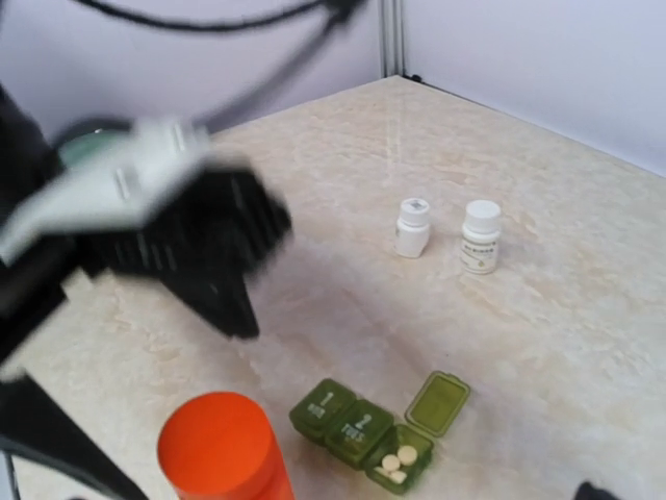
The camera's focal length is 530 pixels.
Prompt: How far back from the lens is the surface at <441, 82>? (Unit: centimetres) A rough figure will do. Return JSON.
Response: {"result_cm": 87}

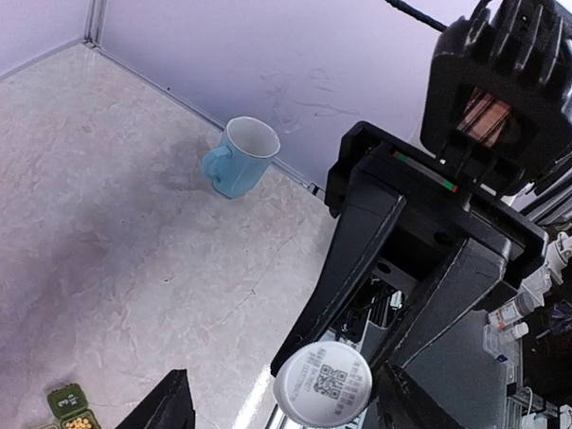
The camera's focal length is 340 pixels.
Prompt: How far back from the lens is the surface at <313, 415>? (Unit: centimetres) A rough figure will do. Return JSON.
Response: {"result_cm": 8}

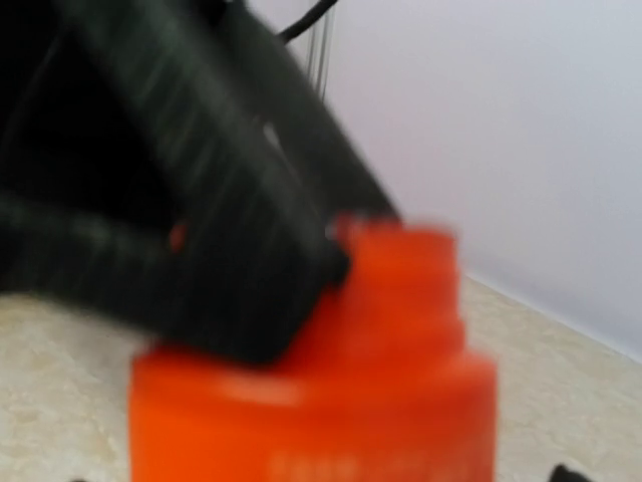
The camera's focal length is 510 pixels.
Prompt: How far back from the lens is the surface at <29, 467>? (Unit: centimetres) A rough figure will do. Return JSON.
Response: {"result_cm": 30}

